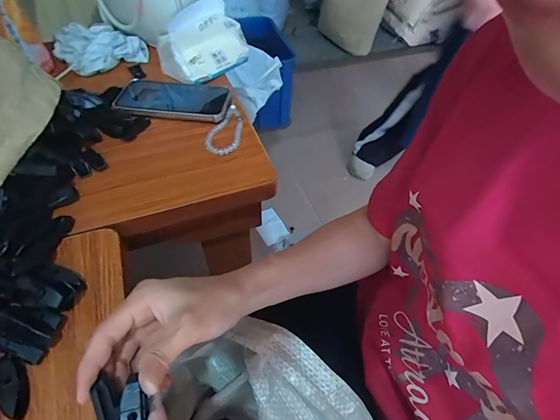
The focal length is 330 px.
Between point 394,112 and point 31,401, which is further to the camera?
point 394,112

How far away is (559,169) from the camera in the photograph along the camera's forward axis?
6.00 inches

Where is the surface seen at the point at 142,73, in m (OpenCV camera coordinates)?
(-0.244, -0.241, 0.586)

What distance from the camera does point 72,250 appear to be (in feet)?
1.142

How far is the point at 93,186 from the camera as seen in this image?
0.410 meters

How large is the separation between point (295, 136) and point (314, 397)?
1.351 m

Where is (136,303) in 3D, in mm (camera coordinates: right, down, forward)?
(-102, 67, 232)

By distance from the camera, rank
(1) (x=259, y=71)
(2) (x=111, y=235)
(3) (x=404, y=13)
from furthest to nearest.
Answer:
(3) (x=404, y=13) → (1) (x=259, y=71) → (2) (x=111, y=235)

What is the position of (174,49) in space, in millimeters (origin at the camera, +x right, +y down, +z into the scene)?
(-168, -254, 528)

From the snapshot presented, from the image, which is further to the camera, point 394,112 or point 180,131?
point 394,112

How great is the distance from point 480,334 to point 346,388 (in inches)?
5.17

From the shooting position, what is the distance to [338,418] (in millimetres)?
287

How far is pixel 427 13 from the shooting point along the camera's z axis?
5.811 ft

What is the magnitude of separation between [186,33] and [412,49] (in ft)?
5.773

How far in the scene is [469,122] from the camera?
0.703ft

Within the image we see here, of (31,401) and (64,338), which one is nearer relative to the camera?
(31,401)

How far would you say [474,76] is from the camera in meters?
0.215

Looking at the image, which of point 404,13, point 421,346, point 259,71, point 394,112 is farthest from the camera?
point 404,13

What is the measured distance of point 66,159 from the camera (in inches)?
16.18

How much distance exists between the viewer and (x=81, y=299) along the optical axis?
1.040 ft

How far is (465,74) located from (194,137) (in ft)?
1.165

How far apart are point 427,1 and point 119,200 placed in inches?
76.39

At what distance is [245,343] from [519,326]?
0.684ft
